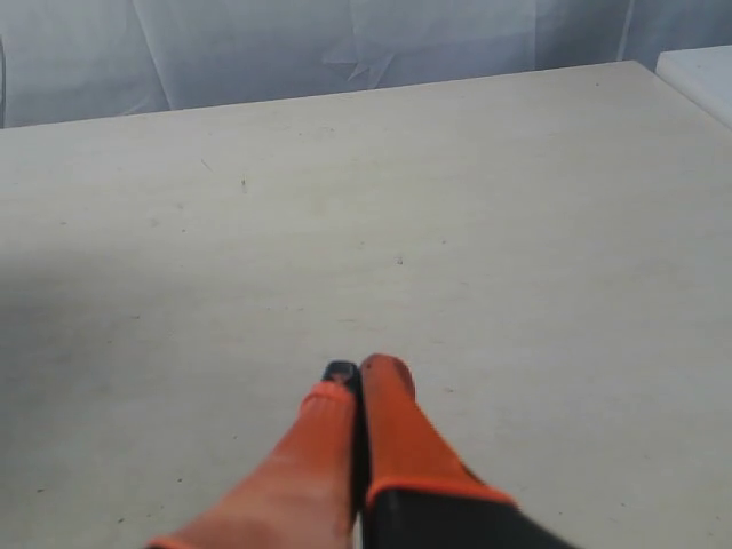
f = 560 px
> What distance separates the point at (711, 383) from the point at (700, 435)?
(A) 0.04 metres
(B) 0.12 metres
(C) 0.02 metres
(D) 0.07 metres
A
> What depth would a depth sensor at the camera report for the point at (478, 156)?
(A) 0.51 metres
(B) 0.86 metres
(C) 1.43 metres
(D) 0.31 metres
A
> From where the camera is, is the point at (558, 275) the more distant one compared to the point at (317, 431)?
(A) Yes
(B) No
A
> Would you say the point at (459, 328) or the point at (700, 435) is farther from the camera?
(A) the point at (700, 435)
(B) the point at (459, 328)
B
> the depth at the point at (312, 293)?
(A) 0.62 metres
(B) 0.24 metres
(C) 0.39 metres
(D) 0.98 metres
C
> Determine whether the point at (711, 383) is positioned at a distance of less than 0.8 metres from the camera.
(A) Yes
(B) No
A
